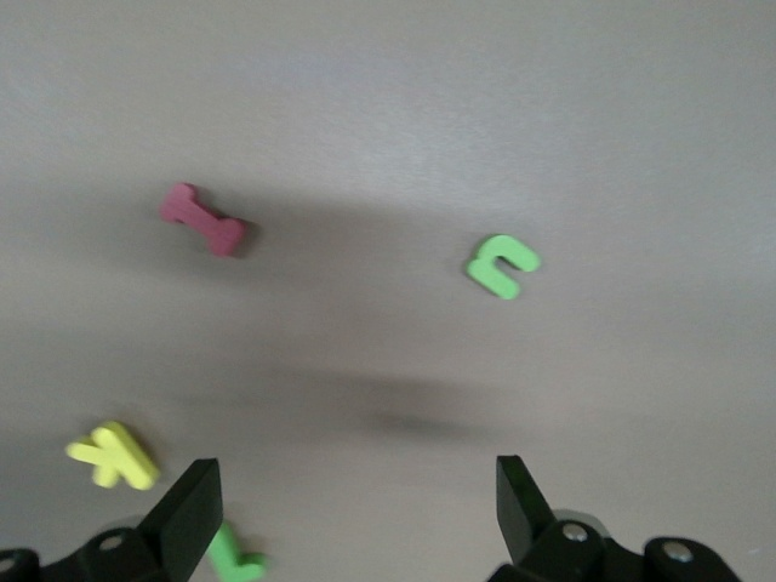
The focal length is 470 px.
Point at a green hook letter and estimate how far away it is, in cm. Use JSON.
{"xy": [490, 273], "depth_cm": 16.1}
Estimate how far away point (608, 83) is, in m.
0.156
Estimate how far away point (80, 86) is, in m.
0.151
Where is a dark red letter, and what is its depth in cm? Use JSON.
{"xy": [204, 221], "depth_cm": 15.6}
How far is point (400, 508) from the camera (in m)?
0.183
